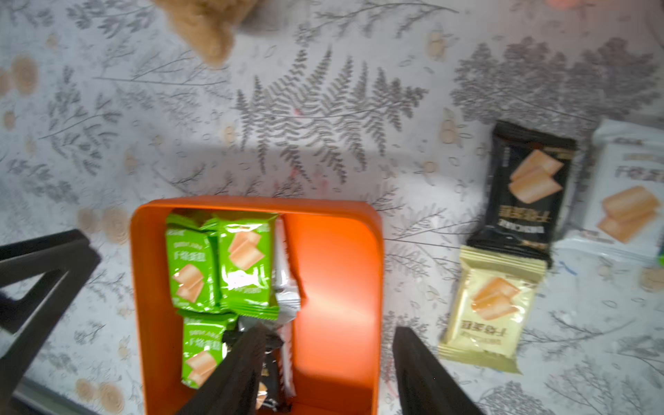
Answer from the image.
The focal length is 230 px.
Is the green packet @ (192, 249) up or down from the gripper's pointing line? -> down
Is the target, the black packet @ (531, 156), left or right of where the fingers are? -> right
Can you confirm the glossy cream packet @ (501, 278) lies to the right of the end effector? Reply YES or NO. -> YES
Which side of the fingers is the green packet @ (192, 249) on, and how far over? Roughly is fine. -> left 114mm
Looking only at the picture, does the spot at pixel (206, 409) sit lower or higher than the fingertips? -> lower
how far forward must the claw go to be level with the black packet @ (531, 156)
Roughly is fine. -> approximately 89mm
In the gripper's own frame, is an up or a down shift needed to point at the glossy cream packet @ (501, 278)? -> down
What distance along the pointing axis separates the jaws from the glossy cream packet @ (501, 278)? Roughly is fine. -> approximately 60mm
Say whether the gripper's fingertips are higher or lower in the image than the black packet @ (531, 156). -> lower
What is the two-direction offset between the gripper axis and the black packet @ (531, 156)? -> right 131mm, then up 48mm
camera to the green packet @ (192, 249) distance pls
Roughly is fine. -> approximately 192mm
